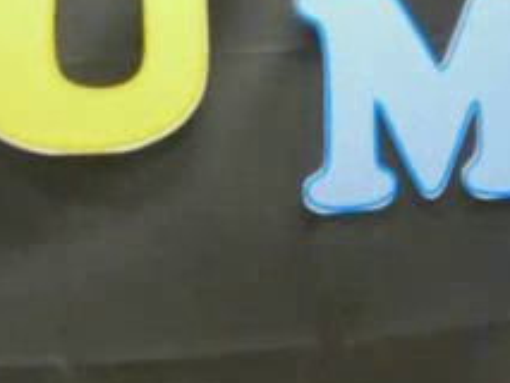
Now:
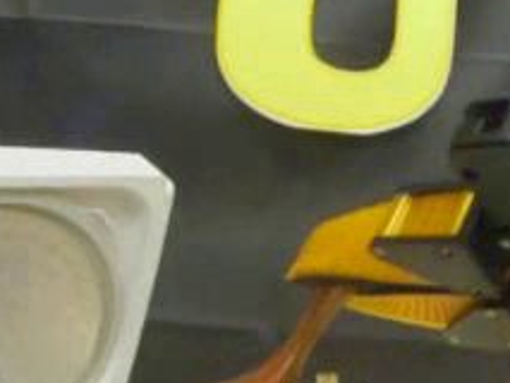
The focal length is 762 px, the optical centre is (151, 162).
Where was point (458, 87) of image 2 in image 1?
[220, 87]
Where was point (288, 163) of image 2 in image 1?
[56, 191]
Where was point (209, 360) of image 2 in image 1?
out of view
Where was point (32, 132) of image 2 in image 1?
out of view
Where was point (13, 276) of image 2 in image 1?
out of view
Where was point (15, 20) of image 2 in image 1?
out of view
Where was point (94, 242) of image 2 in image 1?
out of view
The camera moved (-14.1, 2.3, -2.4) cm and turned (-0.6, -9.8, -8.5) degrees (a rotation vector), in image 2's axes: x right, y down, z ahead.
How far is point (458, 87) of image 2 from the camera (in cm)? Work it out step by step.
In image 1: (220, 87)
Lens distortion: too large to triangulate
Depth: about 92.7 cm
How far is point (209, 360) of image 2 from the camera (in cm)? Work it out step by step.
In image 1: out of view, so can't triangulate
Depth: about 96.5 cm
